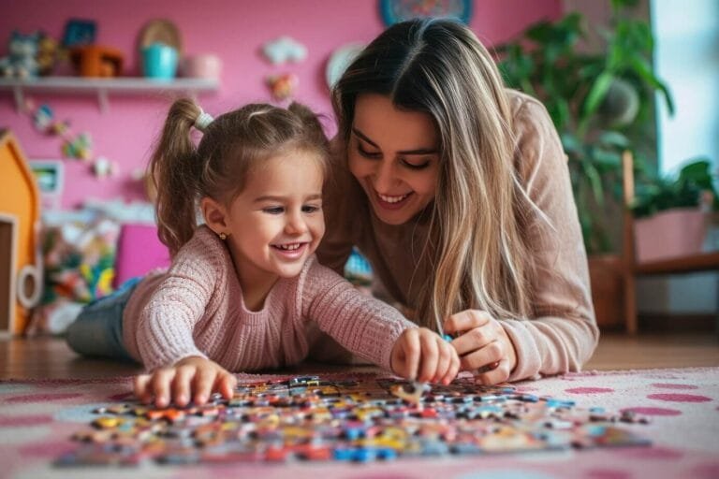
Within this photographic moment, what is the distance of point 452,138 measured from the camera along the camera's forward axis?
1.08m

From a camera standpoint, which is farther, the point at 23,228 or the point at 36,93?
the point at 36,93

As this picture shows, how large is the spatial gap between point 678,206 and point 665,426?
1.90 meters

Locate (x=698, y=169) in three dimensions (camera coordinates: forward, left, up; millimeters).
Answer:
(2379, -1180, 243)

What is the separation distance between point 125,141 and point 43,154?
1.28 feet

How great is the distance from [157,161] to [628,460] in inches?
35.5

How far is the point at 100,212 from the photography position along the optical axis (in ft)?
10.2

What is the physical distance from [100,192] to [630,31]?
8.19ft

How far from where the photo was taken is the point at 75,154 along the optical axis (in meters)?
3.32

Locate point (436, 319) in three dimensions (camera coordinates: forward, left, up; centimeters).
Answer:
(113, -13, -13)

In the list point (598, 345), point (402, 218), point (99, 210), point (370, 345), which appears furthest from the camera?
point (99, 210)

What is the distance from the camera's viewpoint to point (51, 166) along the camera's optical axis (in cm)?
329

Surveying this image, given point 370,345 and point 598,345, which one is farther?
point 598,345

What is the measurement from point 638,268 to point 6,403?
2318mm

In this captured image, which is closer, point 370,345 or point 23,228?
point 370,345

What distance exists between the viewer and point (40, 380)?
111 centimetres

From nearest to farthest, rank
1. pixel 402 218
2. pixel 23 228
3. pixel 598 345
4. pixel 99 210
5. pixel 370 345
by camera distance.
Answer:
pixel 370 345
pixel 402 218
pixel 598 345
pixel 23 228
pixel 99 210

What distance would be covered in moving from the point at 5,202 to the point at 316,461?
2.40 m

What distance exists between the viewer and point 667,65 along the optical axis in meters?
2.94

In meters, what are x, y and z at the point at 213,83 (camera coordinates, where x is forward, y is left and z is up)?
(3.31, 0.70, 0.75)

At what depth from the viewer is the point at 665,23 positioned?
2.94 meters

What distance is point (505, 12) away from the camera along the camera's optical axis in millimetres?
3545

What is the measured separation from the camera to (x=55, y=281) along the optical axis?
106 inches
